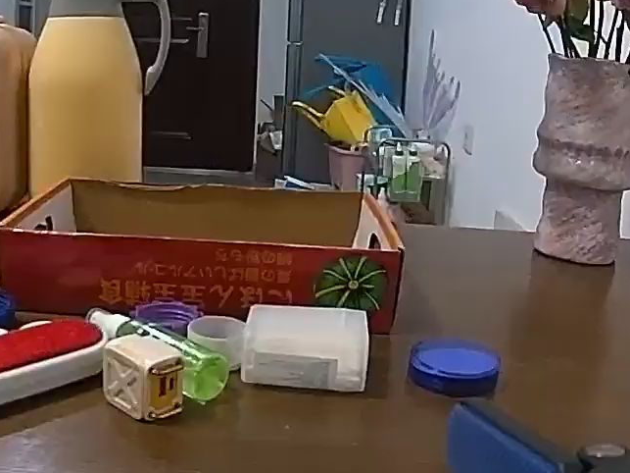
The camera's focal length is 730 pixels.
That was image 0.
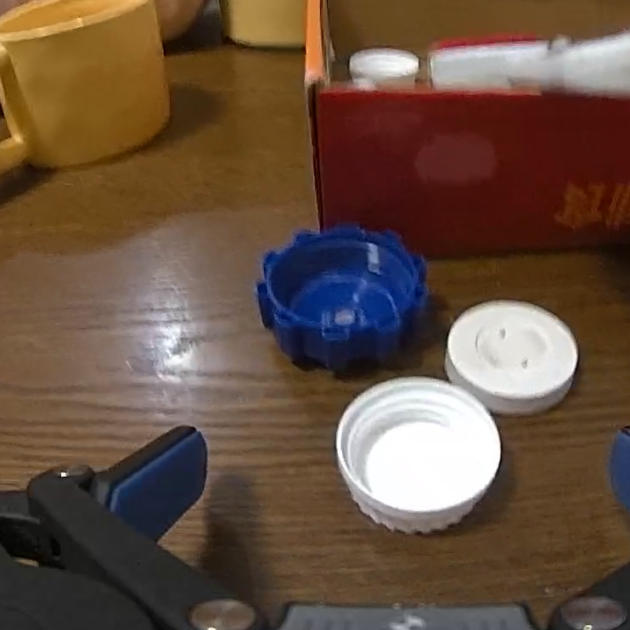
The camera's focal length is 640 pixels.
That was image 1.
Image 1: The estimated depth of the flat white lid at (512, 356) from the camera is 19.1 cm.
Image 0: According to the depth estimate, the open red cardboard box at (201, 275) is 57.4 cm from the camera.
